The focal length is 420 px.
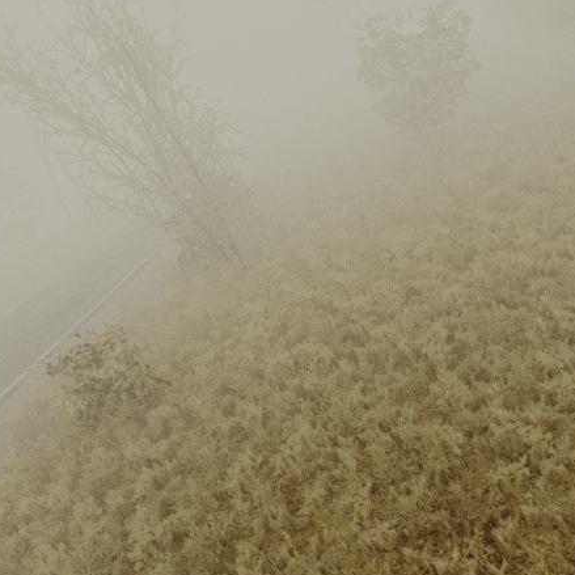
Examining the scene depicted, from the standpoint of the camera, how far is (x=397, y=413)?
7178mm

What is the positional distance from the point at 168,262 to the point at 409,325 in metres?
11.5

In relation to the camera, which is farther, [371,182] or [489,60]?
[489,60]

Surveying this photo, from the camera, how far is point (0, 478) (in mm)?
8558

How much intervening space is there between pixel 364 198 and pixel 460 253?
6.17 meters

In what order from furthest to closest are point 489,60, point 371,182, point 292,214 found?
point 489,60, point 292,214, point 371,182

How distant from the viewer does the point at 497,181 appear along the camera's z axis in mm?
12285

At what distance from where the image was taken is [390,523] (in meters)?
5.63

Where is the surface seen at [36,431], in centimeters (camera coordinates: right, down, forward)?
(-606, 343, 992)

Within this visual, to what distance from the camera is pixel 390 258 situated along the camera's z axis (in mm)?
11576

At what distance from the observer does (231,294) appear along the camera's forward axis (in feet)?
39.9

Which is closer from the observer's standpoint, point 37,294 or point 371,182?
point 371,182

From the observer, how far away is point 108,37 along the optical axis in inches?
473

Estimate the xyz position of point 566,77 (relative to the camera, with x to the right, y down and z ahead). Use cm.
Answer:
(1174, -894, 1802)

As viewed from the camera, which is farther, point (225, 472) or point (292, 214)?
point (292, 214)

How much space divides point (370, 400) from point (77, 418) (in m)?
6.70

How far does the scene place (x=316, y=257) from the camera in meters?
11.8

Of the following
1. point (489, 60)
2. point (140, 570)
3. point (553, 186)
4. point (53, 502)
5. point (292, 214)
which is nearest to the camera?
point (140, 570)

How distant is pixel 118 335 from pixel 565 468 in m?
8.18

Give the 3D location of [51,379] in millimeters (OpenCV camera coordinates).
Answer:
(-7199, 2752, 12493)

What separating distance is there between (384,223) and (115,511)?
32.2 feet

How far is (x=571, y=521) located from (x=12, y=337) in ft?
59.6
